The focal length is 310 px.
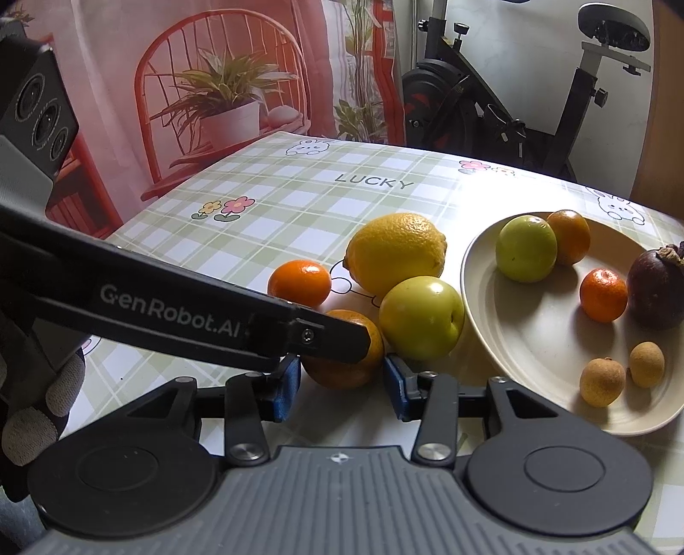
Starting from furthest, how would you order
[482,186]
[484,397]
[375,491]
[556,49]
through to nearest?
[556,49]
[482,186]
[484,397]
[375,491]

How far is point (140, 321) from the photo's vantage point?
0.059 meters

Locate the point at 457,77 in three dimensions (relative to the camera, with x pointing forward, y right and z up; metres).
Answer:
(0.877, 0.411, 0.702)

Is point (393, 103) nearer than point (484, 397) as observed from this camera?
No

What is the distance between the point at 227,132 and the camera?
62.0 cm

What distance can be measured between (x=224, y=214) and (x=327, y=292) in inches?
8.04

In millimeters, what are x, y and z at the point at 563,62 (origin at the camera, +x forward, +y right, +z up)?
(713, 805, 779)

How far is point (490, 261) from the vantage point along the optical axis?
0.704 ft

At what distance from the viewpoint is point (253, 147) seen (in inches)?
20.85

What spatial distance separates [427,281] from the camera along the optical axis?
164mm

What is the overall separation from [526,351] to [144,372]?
0.837 feet

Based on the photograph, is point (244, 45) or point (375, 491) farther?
point (244, 45)

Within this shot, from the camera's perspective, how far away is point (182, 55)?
477 mm

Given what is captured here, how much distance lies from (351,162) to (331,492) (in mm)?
411

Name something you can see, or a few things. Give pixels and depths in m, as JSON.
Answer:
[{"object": "exercise bike", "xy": [576, 106], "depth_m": 0.583}, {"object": "plate", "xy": [535, 342], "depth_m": 0.165}]

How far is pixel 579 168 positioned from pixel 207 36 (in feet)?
4.143

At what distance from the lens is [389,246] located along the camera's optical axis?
0.602 ft

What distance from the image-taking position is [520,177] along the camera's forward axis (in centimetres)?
33.3
